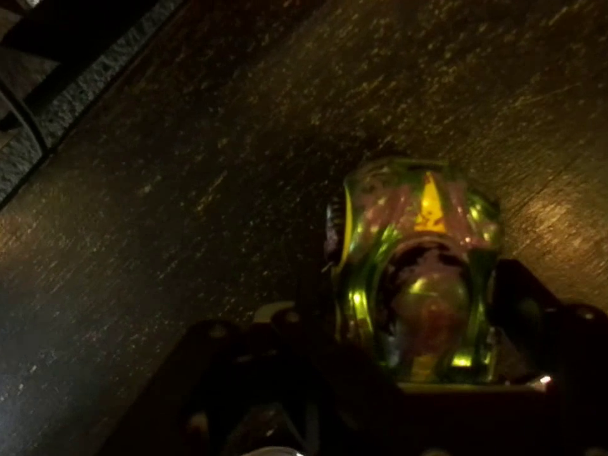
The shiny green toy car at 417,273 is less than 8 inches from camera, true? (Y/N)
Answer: Y.
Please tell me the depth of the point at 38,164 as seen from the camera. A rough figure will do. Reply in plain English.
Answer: Around 8 inches.
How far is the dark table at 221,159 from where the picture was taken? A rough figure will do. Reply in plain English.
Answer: Around 8 inches.
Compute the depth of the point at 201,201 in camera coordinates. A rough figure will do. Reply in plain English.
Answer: I'd say 8 inches.
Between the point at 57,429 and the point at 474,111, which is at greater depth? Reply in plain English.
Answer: I think the point at 57,429.
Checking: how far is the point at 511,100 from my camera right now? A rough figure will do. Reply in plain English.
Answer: The camera is 8 inches from the point at 511,100.
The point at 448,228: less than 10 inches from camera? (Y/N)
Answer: Y.
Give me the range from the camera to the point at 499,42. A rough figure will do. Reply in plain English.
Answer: Somewhere near 7 inches.
